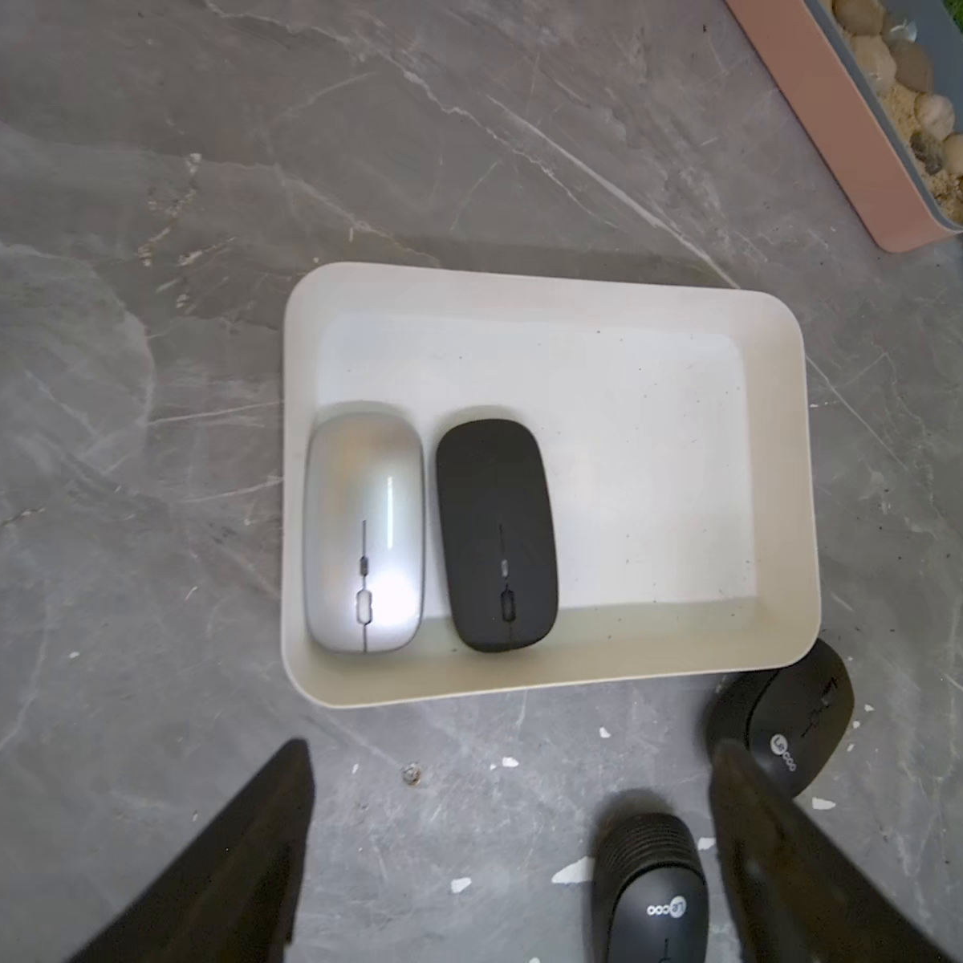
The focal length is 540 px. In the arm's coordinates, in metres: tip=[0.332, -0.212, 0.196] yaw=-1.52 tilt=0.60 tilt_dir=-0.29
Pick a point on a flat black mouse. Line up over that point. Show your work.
Flat black mouse: at (495, 535)
Going straight down, the gripper lands at: (421, 616)
Offset right in the image ~ 0.036 m
Offset up in the image ~ 0.036 m
Image right, in the arm's axes = (cos(yaw), sin(yaw)) = (cos(-1.52), sin(-1.52)) = (0.051, -0.999)
Image up, in the arm's axes = (-sin(yaw), cos(yaw)) = (0.999, 0.051)
Move = offset right * image right + offset up * image up = 0.036 * (0.051, -0.999) + 0.036 * (0.999, 0.051) = (0.038, -0.034) m
Goal = tip + move = (0.332, -0.212) + (0.038, -0.034) = (0.370, -0.246) m
Length of the move = sqrt(0.038**2 + (-0.034)**2) = 0.051 m
Lined up already (within 0.02 m)? 0.051 >= 0.02, so no
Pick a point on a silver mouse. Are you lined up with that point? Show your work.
Silver mouse: at (363, 528)
Going straight down, the gripper lands at: (421, 616)
Offset right in the image ~ -0.028 m
Offset up in the image ~ 0.040 m
Image right, in the arm's axes = (cos(yaw), sin(yaw)) = (cos(-1.52), sin(-1.52)) = (0.051, -0.999)
Image up, in the arm's axes = (-sin(yaw), cos(yaw)) = (0.999, 0.051)
Move = offset right * image right + offset up * image up = -0.028 * (0.051, -0.999) + 0.040 * (0.999, 0.051) = (0.039, 0.030) m
Goal = tip + move = (0.332, -0.212) + (0.039, 0.030) = (0.371, -0.182) m
Length of the move = sqrt(0.039**2 + 0.030**2) = 0.049 m
Lined up (within 0.02 m)? 0.049 >= 0.02, so no
